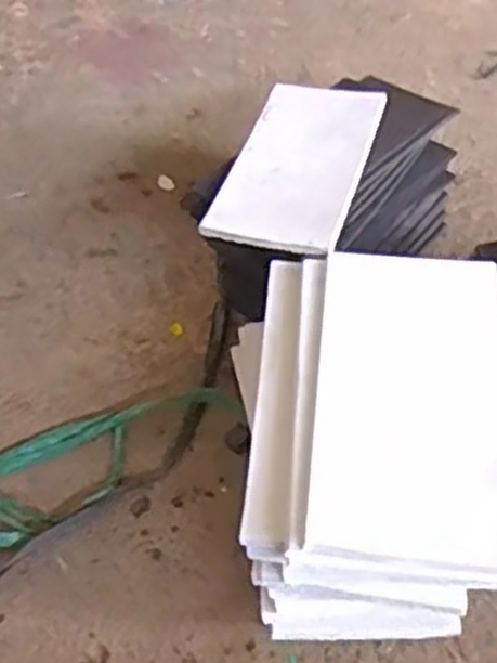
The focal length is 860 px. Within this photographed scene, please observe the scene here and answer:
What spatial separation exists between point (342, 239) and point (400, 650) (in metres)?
0.382

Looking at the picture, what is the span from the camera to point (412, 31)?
138.3cm

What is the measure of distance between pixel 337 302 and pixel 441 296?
9.3 centimetres

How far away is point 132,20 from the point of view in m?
1.379

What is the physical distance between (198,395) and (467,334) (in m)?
0.320

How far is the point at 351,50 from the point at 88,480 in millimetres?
821

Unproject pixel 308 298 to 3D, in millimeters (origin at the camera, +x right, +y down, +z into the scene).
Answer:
(55, -31, 795)

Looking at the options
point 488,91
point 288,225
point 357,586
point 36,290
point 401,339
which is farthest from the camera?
point 488,91

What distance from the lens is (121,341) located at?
3.323ft

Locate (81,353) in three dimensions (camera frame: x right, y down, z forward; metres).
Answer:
(-0.195, 0.025, 1.003)

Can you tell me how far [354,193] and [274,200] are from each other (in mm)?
86

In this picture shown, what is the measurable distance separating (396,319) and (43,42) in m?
0.864

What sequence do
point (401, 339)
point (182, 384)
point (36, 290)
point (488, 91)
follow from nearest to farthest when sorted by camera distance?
point (401, 339) → point (182, 384) → point (36, 290) → point (488, 91)

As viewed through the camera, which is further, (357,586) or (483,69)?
(483,69)

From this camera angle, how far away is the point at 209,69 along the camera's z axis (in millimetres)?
1310

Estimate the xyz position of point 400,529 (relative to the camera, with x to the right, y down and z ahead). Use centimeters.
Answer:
(11.2, 14.4, 65.7)

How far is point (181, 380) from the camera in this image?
96.4 centimetres

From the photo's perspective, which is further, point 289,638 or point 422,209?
point 422,209

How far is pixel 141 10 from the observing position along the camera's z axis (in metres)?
1.396

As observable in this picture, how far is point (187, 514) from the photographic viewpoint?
88.1 cm

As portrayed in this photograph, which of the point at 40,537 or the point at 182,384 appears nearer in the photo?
the point at 40,537

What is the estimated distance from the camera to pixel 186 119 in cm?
123.2

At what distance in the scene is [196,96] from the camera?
1.265m
